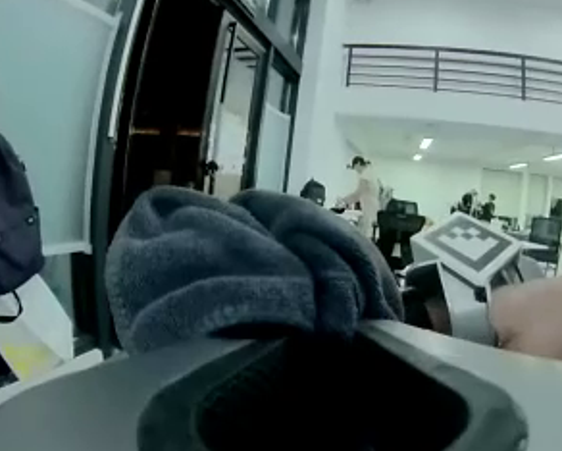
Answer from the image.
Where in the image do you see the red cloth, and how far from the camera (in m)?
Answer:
I don't see the red cloth anywhere in the frame.
